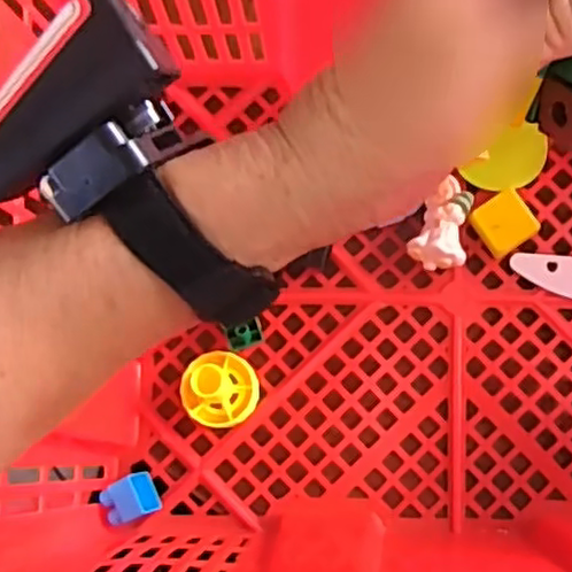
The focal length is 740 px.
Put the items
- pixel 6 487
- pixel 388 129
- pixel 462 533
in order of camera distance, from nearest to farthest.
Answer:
pixel 388 129 → pixel 6 487 → pixel 462 533

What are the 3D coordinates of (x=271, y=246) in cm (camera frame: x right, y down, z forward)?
(-0.4, -1.2, 24.3)

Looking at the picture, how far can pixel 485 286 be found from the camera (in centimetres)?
44.2

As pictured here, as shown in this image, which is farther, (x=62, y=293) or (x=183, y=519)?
(x=183, y=519)

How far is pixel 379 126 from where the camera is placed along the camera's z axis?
0.22m

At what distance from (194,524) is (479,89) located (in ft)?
1.00

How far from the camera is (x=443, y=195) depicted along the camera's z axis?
0.44m

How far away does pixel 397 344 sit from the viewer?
0.44 meters

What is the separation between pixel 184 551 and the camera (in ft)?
1.22

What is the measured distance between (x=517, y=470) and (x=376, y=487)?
0.09 metres

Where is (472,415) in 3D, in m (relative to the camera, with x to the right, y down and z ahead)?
(0.111, 0.077, 0.426)

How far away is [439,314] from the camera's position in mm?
439

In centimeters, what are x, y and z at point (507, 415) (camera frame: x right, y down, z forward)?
(13.1, 7.6, 42.2)

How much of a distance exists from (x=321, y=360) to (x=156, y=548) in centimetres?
14.2

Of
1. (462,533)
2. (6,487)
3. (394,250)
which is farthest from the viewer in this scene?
(394,250)

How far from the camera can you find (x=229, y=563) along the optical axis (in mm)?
351

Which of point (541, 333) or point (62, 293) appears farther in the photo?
point (541, 333)

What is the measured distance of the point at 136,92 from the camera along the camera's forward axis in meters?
0.23

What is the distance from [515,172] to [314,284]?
5.54 inches

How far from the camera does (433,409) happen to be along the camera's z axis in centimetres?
43.0

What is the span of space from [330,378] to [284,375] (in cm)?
2.8

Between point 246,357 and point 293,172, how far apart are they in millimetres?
232
